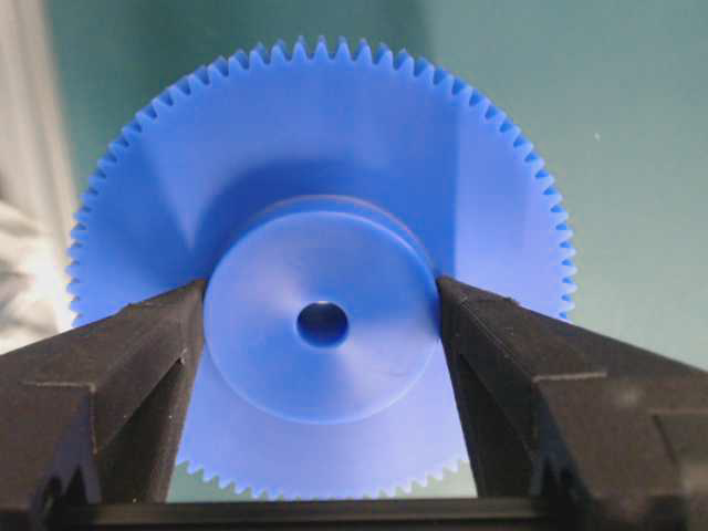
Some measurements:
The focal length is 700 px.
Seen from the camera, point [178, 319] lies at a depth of 14.1 cm.
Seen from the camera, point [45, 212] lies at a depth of 22.4 cm.
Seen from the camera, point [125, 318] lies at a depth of 13.1 cm.
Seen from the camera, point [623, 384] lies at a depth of 9.4 cm.
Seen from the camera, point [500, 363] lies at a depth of 11.6 cm.
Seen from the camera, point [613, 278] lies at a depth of 26.3 cm.
